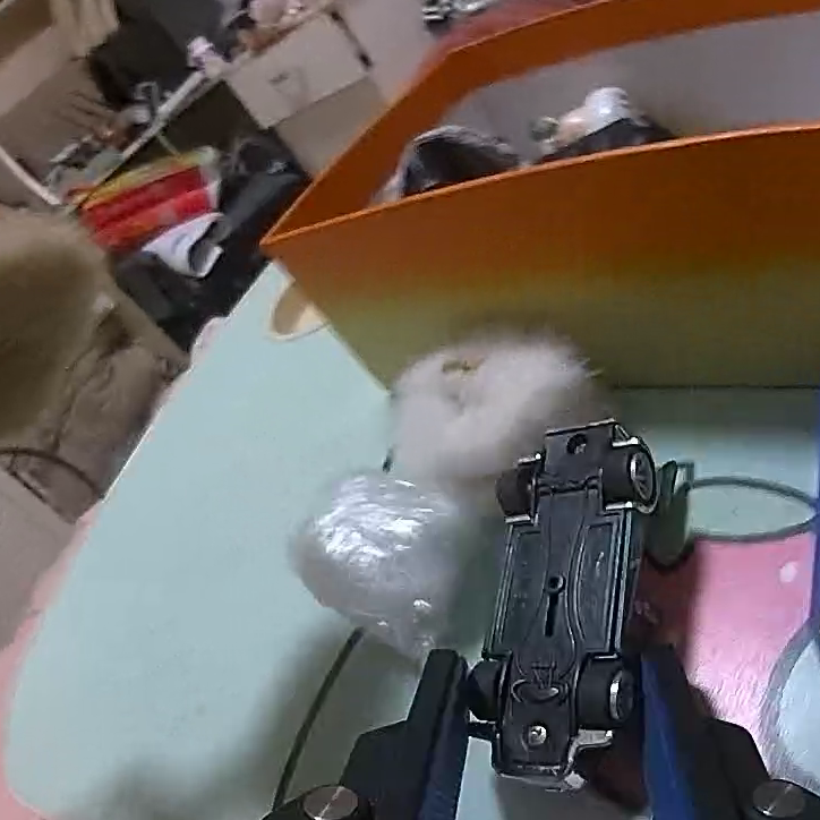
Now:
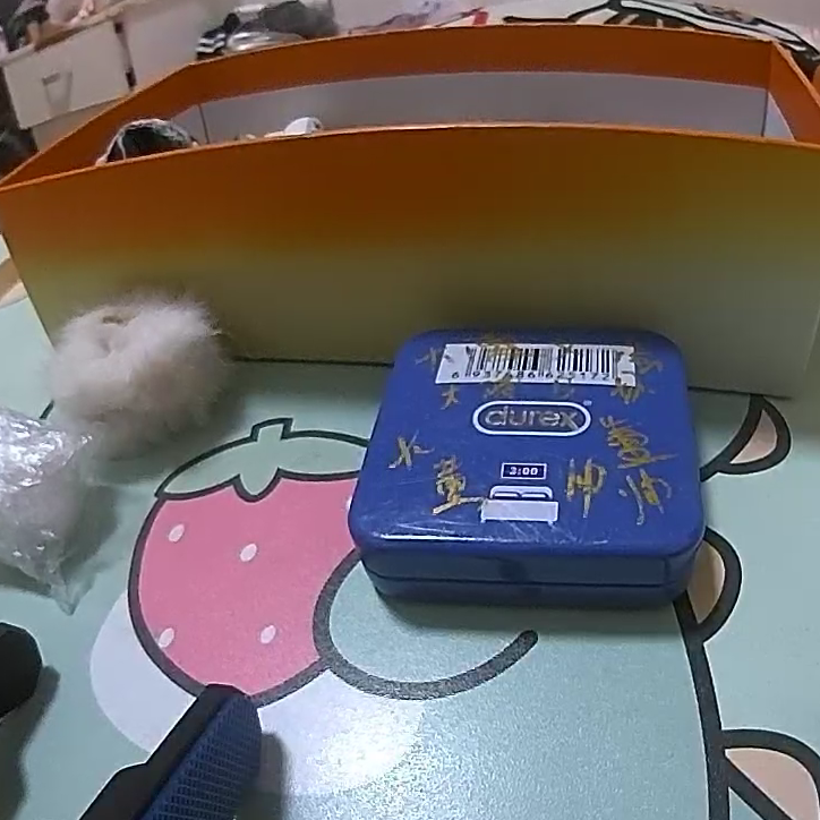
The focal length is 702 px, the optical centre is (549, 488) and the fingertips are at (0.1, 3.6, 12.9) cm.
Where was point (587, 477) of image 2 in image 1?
out of view
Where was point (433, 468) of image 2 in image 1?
out of view
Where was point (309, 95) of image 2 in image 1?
[600, 65]
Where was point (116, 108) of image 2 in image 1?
[387, 112]
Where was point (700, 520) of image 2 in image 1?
out of view
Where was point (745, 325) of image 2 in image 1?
out of view
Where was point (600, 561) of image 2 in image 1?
out of view
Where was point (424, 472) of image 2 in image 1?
out of view
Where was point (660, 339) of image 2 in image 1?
out of view
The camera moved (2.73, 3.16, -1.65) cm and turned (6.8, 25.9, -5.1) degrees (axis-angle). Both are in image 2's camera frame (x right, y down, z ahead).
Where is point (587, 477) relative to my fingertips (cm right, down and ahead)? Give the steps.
Same point in image 1: out of view, so can't triangulate
Depth ≈ 12.8 cm
Right of the camera = (x − centre x) × depth ÷ focal length = (587 − 549) × 12.8 ÷ 702 = 0.7 cm
Down from the camera = (y − centre y) × depth ÷ focal length = (477 − 488) × 12.8 ÷ 702 = -0.2 cm
Offset = (right, down, depth) − fingertips = (0.7, -0.2, 12.8) − (0.1, 3.6, 12.9) = (0.6, -3.8, -0.1) cm
Between the fingers? no
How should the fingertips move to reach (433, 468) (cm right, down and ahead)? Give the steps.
Same point in image 1: out of view, so can't triangulate
Depth ≈ 13.1 cm
Right of the camera = (x − centre x) × depth ÷ focal length = (433 − 549) × 13.1 ÷ 702 = -2.2 cm
Down from the camera = (y − centre y) × depth ÷ focal length = (468 − 488) × 13.1 ÷ 702 = -0.4 cm
Offset = (right, down, depth) − fingertips = (-2.2, -0.4, 13.1) − (0.1, 3.6, 12.9) = (-2.3, -4.0, 0.2) cm
Between the fingers? no
